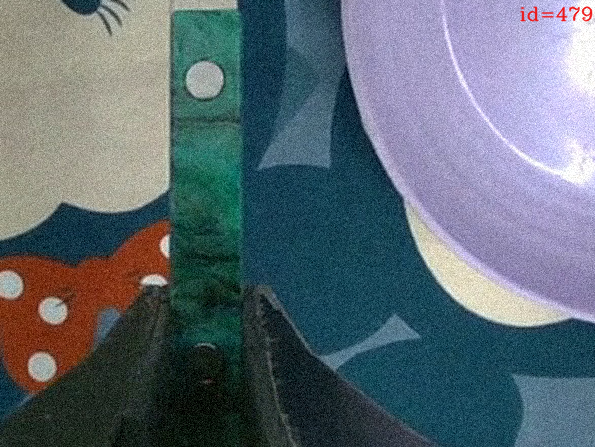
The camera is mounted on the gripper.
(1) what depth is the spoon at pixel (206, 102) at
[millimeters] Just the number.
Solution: 128
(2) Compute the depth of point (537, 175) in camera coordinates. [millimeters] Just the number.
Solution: 240
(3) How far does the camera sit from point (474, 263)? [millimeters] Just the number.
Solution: 224
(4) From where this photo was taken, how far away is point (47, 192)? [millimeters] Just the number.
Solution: 235
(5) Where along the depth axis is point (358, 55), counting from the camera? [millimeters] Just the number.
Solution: 201
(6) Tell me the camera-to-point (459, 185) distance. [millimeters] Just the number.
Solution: 231
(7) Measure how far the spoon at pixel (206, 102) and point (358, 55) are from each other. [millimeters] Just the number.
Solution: 82
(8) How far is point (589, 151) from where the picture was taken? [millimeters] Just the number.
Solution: 240
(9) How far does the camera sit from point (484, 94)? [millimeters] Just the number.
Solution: 229
